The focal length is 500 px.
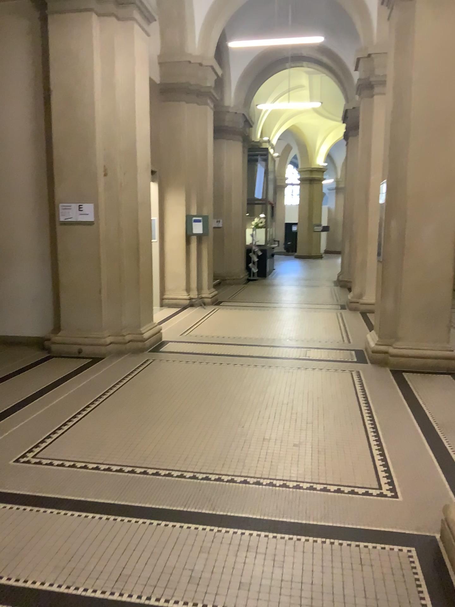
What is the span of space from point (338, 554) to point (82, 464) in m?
1.67

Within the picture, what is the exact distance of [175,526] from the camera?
2557 mm

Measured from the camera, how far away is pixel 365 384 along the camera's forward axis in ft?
15.9

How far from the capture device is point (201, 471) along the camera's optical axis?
3137mm

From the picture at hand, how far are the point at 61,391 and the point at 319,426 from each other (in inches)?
91.7

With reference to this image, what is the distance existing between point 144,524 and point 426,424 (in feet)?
7.84

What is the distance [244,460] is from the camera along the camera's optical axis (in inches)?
130

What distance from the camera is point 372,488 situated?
2.94 metres

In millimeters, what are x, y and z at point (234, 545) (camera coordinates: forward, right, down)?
(2414, 39, 1190)

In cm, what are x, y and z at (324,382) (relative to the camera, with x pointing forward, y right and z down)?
(491, 96, 83)

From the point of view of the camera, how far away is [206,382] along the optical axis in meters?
4.94

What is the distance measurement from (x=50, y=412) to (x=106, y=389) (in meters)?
0.69

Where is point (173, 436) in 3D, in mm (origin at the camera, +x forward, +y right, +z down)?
(3660, -389, 1012)

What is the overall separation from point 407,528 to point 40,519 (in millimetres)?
1898

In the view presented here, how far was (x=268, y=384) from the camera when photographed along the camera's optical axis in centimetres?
486

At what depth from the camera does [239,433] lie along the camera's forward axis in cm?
372

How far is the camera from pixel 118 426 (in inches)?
150

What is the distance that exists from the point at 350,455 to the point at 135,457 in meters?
1.44
